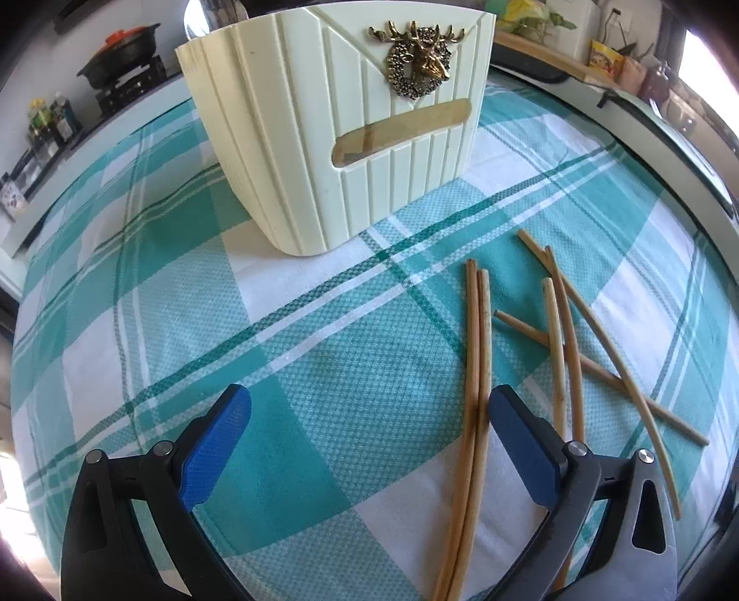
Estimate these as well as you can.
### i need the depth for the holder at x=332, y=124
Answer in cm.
9.5 centimeters.

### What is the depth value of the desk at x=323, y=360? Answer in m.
0.127 meters.

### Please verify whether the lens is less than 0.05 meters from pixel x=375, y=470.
No.

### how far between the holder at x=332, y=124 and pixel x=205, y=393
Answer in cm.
13.4 centimeters.

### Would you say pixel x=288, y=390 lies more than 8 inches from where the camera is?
No.

